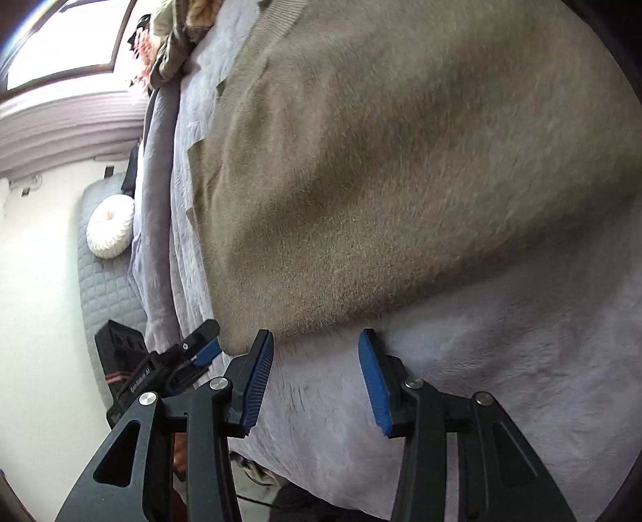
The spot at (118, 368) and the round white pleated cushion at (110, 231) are 122.1 cm apart.
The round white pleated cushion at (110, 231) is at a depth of 97.6 cm.
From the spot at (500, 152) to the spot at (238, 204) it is 20.7 cm.
